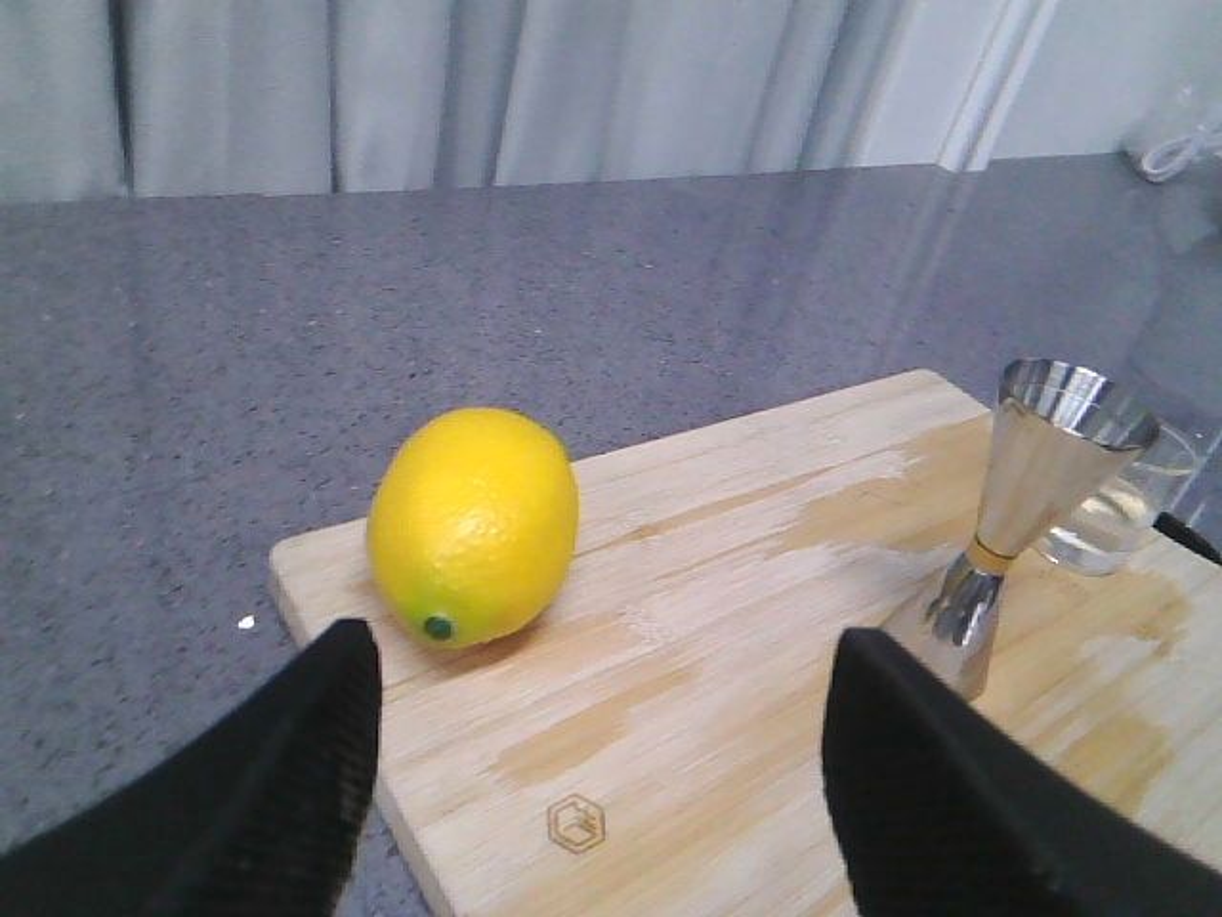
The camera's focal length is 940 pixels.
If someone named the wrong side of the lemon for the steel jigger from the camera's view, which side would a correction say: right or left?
right
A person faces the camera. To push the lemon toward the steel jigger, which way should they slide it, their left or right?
left
